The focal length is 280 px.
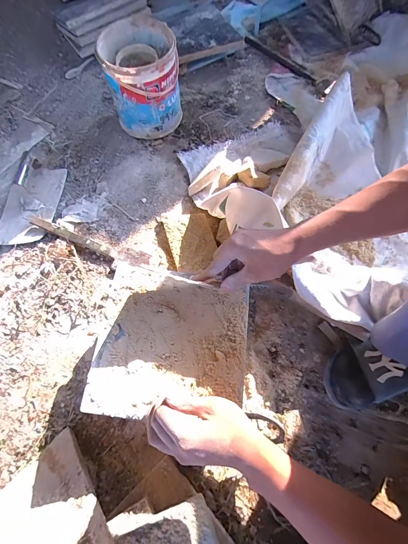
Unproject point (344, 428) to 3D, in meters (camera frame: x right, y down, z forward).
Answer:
(0.249, 0.278, 0.493)

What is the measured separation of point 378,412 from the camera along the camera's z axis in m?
0.49

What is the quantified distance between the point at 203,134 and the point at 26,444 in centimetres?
79.9

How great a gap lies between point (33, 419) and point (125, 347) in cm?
26.8

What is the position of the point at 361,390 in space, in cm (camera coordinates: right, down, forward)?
(26.7, 20.1, 47.2)

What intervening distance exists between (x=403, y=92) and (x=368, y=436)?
0.87 metres

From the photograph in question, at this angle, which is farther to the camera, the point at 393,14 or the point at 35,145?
the point at 393,14

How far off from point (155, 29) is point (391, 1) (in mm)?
842

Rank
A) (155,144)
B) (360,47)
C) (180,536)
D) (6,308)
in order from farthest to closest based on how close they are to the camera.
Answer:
(360,47) → (155,144) → (6,308) → (180,536)

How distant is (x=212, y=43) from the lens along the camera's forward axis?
799 millimetres

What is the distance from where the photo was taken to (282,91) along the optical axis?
31.94 inches

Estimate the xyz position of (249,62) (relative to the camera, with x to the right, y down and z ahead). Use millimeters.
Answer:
(142, -653, 866)

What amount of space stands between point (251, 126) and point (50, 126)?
0.57 m

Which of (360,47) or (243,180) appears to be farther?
(360,47)

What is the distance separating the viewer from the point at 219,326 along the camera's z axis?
43.2 cm

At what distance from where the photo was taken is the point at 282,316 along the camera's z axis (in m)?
0.57

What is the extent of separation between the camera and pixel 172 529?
1.284 feet

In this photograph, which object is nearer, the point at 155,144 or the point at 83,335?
the point at 83,335

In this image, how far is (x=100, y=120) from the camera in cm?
79.2

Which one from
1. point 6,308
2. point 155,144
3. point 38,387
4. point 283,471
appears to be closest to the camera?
point 283,471

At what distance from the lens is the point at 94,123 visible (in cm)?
79.1

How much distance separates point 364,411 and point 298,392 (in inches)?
4.52

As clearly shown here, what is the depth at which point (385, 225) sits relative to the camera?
33.3 centimetres
